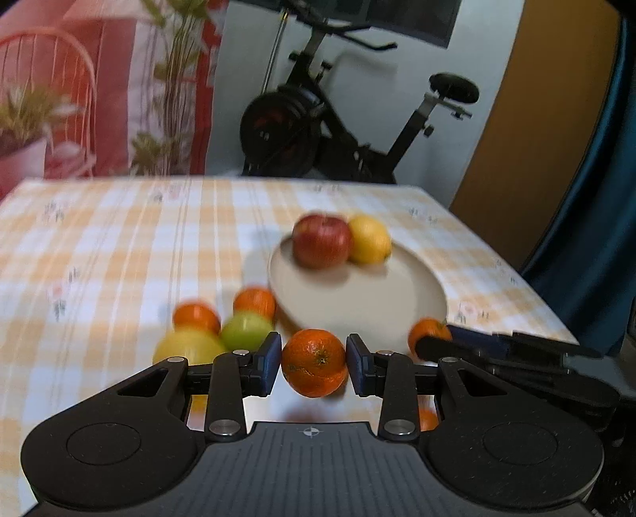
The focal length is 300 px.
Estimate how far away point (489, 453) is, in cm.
4.5
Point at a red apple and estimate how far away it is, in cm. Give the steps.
Location: (321, 238)
Edge pixels: (292, 241), (352, 241)
Span in the image = 352 - 292 = 60 px
Actual span ~ 6.2 cm
Depth = focal length * actual span / span in the image = 300 * 6.2 / 60 = 31.0 cm
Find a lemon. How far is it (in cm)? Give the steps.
Location: (372, 239)
Edge pixels: (369, 216), (371, 263)
Span in the image = sqrt((371 - 369)**2 + (263 - 216)**2) = 47 px
Actual span ~ 5.5 cm
Depth = focal length * actual span / span in the image = 300 * 5.5 / 47 = 35.1 cm
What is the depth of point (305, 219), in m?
0.307
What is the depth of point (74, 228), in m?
0.294
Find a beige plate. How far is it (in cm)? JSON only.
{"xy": [378, 302], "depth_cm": 31.2}
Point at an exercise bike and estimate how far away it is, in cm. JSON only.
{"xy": [283, 140], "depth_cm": 129.9}
